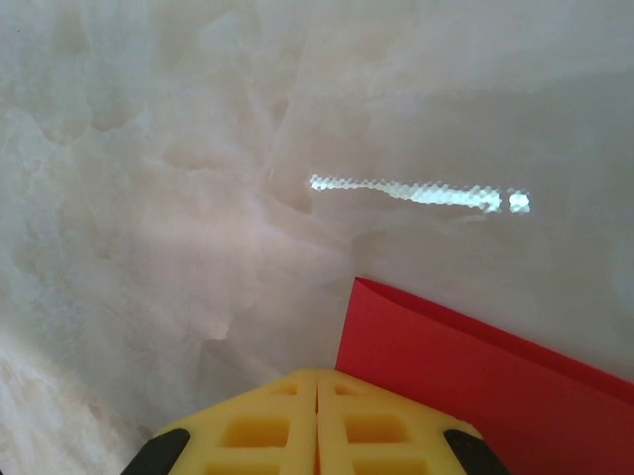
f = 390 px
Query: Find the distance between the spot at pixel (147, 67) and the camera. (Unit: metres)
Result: 0.106 m
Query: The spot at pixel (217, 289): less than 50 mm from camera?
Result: no
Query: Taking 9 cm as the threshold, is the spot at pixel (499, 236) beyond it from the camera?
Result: no
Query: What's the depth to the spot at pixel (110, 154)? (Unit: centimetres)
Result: 12.2 cm
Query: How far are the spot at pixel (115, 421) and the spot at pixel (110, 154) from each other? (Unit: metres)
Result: 0.107 m
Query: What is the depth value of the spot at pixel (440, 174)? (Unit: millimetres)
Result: 70 mm
